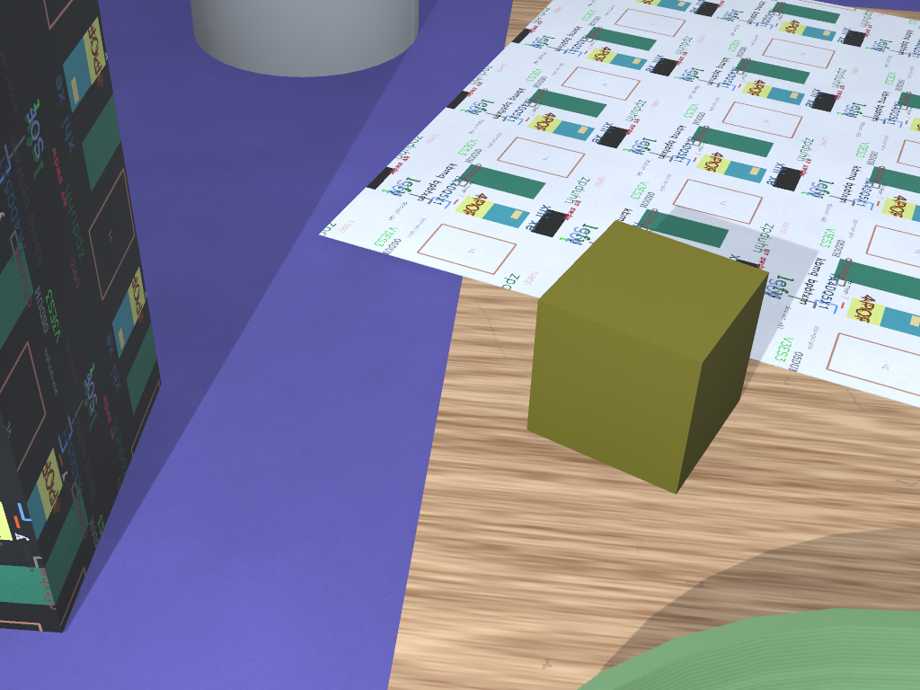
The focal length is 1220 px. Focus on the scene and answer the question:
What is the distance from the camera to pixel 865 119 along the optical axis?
1.199ft

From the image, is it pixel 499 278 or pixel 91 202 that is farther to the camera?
pixel 499 278

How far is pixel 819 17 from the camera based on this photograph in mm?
423

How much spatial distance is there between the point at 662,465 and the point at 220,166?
0.162 metres

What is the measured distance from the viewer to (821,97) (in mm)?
376

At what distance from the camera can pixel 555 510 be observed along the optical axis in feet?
0.776

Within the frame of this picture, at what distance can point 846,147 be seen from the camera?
1.153 ft

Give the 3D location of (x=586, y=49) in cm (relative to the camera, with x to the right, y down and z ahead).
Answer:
(4.1, -9.6, 39.7)

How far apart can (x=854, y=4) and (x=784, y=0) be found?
0.026 m

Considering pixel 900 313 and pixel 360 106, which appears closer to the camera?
pixel 900 313

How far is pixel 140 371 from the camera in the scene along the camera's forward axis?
0.247 m

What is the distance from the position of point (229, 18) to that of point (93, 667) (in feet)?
0.748

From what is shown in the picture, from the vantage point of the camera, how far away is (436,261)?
30.1 centimetres

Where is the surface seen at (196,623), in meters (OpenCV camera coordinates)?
(-0.047, 0.049, 0.215)

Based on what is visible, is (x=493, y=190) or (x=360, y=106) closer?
(x=493, y=190)

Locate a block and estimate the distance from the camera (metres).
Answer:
[643,352], 0.226 metres

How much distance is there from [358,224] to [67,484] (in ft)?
0.408

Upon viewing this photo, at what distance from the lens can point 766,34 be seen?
1.346 feet
